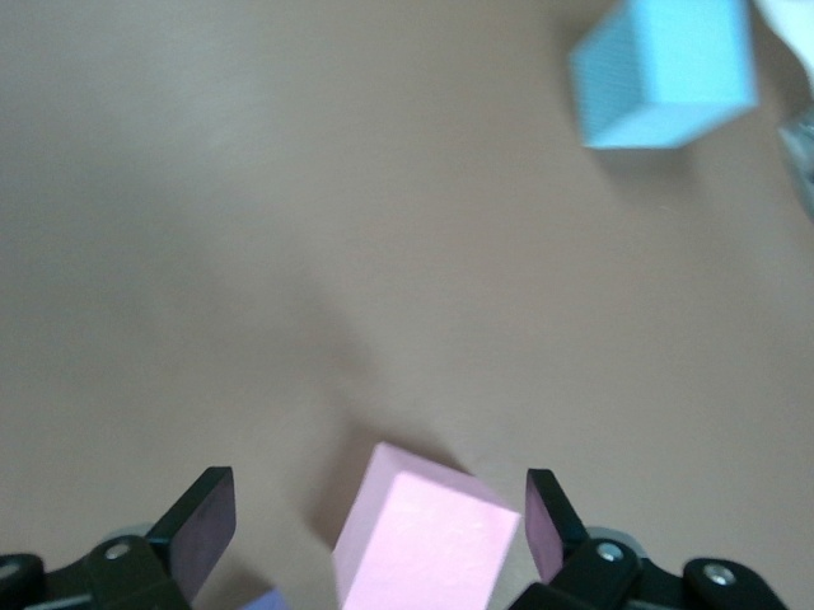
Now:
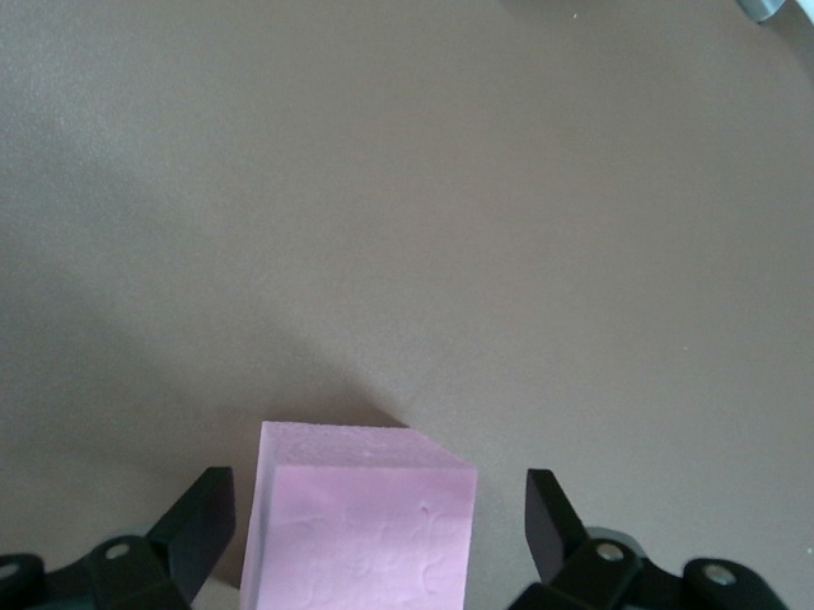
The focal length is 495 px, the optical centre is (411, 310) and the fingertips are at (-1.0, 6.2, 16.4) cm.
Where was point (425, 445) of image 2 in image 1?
[485, 490]
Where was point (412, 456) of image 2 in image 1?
[478, 494]
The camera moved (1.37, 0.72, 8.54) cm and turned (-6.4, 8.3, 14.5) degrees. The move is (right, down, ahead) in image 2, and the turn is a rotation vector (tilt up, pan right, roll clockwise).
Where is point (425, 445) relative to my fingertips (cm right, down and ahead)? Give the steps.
In image 1: (485, 490)
Lens distortion: small
Without the rotation = (485, 490) rotated by (6.4, -8.3, -14.5) degrees = (446, 414)
Disparity in y = 414 - 445 = -31 px
Pixels from centre = 414 - 310 = 104 px
Depth = (focal length * move down - pixels from centre * move ahead) / disparity = (495 * 0.72 - 104 * 8.54) / (-31) = (356.4 - 888.16) / (-31) = -531.76 / (-31) = 17.2 cm
Right of the camera = (x - centre x) * depth / focal length = (425 - 411) * 17.2 / 495 = 0.5 cm
Down from the camera = (y - centre y) * depth / focal length = (445 - 310) * 17.2 / 495 = 4.7 cm
From the fingertips = (right, down, depth) - fingertips = (0.5, 4.7, 17.2) - (-1.0, 6.2, 16.4) = (1.5, -1.5, 0.8) cm
If I closed now, would that point be between the fingertips? maybe
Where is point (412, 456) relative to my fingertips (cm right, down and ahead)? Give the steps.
In image 1: (478, 494)
Lens distortion: small
Without the rotation = (478, 494) rotated by (6.4, -8.3, -14.5) degrees = (441, 419)
Disparity in y = 419 - 456 = -37 px
Pixels from centre = 419 - 310 = 109 px
Depth = (focal length * move down - pixels from centre * move ahead) / disparity = (495 * 0.72 - 109 * 8.54) / (-37) = (356.4 - 930.86) / (-37) = -574.46 / (-37) = 15.5 cm
Right of the camera = (x - centre x) * depth / focal length = (412 - 411) * 15.5 / 495 = 0.0 cm
Down from the camera = (y - centre y) * depth / focal length = (456 - 310) * 15.5 / 495 = 4.6 cm
From the fingertips = (right, down, depth) - fingertips = (0.0, 4.6, 15.5) - (-1.0, 6.2, 16.4) = (1.0, -1.6, -0.9) cm
If I closed now, would that point be between the fingertips? maybe
